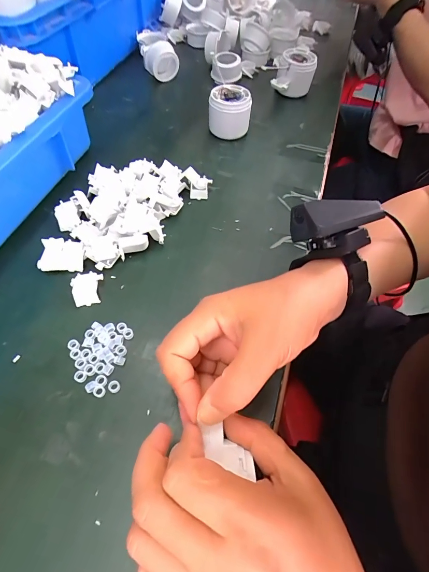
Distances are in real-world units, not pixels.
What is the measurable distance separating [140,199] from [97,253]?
0.08m

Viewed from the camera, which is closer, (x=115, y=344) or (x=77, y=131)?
(x=115, y=344)

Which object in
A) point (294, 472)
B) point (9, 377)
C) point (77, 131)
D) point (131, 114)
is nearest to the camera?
point (294, 472)

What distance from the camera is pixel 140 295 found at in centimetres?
30.7

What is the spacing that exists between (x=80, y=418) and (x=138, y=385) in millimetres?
48

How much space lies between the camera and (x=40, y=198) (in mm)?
348

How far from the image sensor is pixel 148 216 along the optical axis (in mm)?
323

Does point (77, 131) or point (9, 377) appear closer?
point (9, 377)

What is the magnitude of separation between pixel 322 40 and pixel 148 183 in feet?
1.84

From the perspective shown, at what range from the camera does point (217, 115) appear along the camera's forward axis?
1.343ft

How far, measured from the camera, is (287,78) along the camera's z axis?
471mm

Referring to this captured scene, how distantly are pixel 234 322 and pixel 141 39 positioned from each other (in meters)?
0.59

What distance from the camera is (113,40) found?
0.54m

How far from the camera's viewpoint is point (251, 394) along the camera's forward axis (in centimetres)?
18.1

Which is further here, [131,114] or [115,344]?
[131,114]

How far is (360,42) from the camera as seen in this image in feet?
1.69

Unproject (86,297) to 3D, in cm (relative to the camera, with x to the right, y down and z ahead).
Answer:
(-12.3, 1.1, 29.3)

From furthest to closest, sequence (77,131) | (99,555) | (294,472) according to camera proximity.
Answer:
(77,131)
(99,555)
(294,472)

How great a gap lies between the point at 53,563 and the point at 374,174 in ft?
2.51

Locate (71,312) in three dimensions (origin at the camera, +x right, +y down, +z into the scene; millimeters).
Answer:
(-133, 24, 284)

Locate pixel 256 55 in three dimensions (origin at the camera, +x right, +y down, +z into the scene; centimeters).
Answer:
(7.6, -41.5, 53.6)

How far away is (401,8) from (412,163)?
27.1 centimetres

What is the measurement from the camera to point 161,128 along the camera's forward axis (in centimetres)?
45.1
